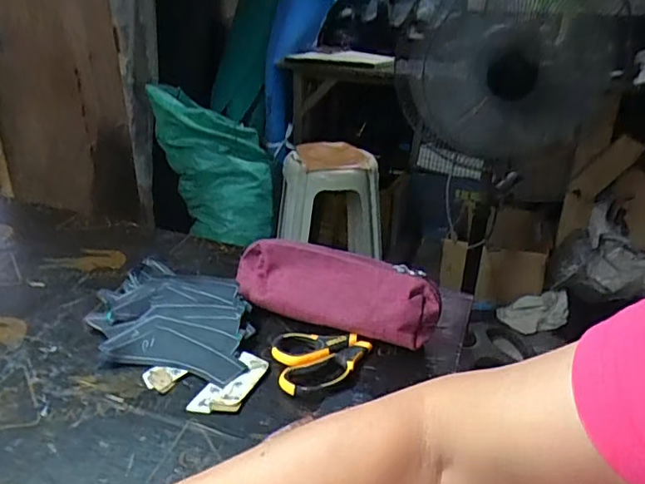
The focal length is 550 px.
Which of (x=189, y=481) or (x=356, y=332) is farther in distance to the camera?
(x=356, y=332)

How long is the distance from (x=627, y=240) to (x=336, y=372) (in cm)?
142.2

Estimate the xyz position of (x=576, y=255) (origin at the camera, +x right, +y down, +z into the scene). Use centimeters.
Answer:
(80.0, 4.3, 172.7)

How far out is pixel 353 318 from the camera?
0.571 meters

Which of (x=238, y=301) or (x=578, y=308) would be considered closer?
(x=238, y=301)

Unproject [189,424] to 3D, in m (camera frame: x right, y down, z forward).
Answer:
(-0.116, 0.159, 0.478)

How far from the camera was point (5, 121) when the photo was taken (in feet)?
4.442

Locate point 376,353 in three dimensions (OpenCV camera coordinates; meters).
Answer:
(0.055, 0.115, 0.567)

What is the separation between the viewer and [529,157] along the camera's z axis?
3.936 ft

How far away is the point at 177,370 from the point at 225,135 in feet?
4.775

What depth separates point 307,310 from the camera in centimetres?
59.2

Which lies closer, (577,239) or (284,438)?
(284,438)

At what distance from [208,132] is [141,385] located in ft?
4.782

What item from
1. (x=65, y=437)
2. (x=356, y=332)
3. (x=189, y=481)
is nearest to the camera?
(x=189, y=481)

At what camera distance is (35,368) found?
54.4 centimetres

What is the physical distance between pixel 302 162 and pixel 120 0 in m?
1.205

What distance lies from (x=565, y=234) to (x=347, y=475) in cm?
162.9

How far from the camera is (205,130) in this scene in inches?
73.63

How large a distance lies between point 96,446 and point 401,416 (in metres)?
0.274

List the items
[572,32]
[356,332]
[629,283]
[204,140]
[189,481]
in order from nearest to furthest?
[189,481] → [356,332] → [572,32] → [629,283] → [204,140]

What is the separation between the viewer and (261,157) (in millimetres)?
2026

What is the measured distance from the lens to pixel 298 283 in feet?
1.996

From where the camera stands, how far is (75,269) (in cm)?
71.7
